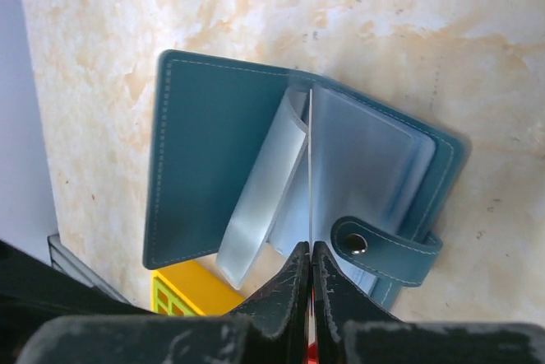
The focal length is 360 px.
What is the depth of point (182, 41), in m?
0.254
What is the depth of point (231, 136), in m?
0.166
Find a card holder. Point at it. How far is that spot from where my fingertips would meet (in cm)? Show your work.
Where the fingertips would meet: pixel (312, 249), depth ≈ 14.9 cm
Card holder: pixel (219, 95), depth ≈ 15.3 cm
Ahead = object depth - fingertip depth = 15.3 - 14.9 = 0.4 cm
Right of the fingertips ≈ -4.1 cm
Down from the fingertips ≈ -6.6 cm
Total distance = sqrt(ahead^2 + right^2 + down^2) = sqrt(0.4^2 + (-4.1)^2 + (-6.6)^2) = 7.8 cm
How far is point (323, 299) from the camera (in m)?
0.087
